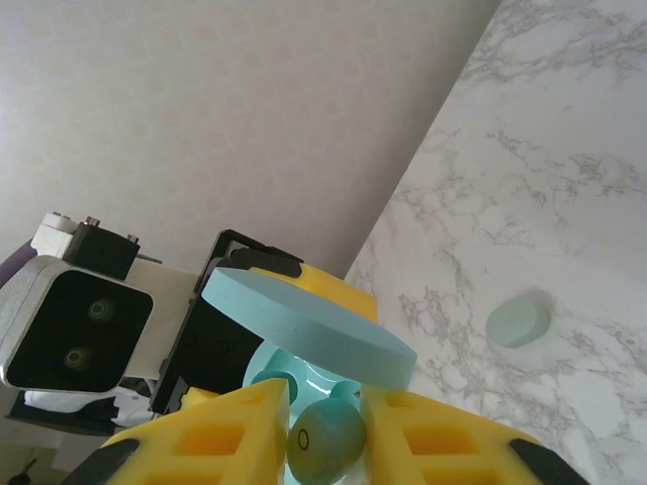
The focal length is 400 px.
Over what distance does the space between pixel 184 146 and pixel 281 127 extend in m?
0.158

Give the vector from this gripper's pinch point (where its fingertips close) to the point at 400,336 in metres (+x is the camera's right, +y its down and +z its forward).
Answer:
(0.108, 0.093, 0.469)

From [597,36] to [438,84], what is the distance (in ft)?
0.967

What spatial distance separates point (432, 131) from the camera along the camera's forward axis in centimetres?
66.9

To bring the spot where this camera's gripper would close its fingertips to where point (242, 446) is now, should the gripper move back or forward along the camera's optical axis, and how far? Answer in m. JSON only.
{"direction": "back", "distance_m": 0.031}

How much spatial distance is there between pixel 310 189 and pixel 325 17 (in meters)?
0.275

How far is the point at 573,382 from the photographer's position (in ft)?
1.150

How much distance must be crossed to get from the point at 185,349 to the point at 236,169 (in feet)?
1.729

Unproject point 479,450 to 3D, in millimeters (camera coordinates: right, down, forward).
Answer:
(24, 32, 62)

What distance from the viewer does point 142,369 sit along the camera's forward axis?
0.575 ft

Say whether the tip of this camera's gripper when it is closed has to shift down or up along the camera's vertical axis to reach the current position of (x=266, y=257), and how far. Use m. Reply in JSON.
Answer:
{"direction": "up", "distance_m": 0.031}

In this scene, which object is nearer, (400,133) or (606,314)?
(606,314)

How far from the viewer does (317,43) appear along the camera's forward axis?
24.72 inches

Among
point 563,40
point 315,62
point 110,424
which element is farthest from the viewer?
point 315,62

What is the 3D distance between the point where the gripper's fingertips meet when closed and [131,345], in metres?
0.096

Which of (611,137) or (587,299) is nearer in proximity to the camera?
(587,299)

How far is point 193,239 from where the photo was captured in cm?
68.4

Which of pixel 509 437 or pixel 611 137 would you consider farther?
pixel 611 137

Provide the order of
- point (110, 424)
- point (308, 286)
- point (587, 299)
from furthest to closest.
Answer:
1. point (110, 424)
2. point (587, 299)
3. point (308, 286)

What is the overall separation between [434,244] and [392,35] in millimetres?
363

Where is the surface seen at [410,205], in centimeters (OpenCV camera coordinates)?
(14.2, -6.5, 65.1)

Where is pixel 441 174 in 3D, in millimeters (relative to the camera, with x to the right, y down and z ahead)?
(180, -109, 610)

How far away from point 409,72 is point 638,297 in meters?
0.518

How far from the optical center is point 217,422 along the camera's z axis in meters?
0.070

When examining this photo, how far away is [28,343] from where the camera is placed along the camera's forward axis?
0.127 meters

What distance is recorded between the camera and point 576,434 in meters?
0.334

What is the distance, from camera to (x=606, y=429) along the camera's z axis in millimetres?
318
